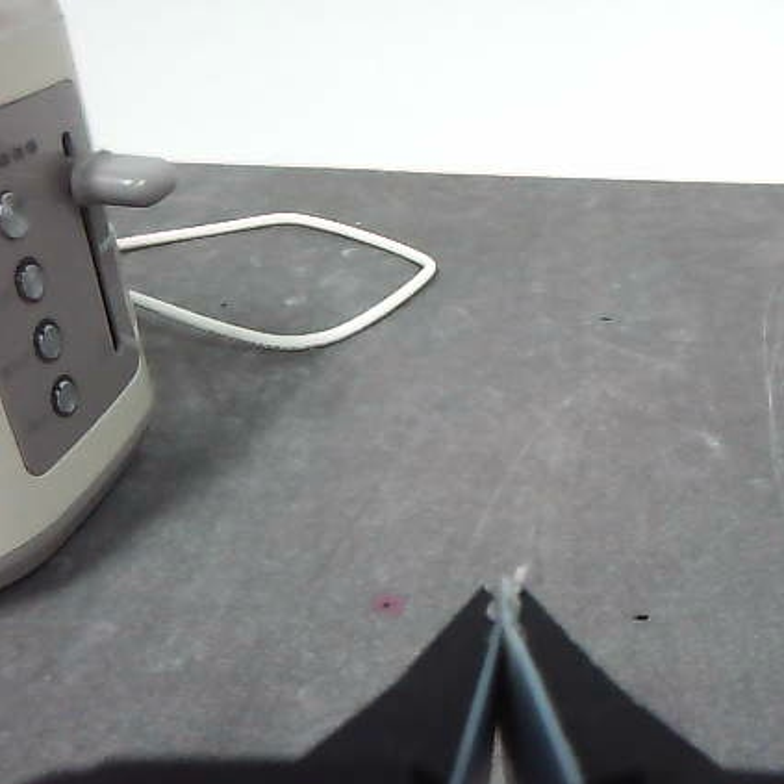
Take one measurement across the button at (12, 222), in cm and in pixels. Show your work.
Real span ≈ 1.3 cm
Edge pixels: (4, 194), (17, 238)
Span in pixels = √((17 - 4)² + (238 - 194)²) = 46 px
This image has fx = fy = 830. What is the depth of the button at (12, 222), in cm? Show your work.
Distance = focal length × real span / span in pixels = 830 × 1.3 / 46 = 23.5 cm
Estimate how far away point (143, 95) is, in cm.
68.4
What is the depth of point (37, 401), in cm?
26.7
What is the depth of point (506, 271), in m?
0.540
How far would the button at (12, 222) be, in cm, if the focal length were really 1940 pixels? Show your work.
Distance = focal length × real span / span in pixels = 1940 × 1.3 / 46 = 54.8 cm
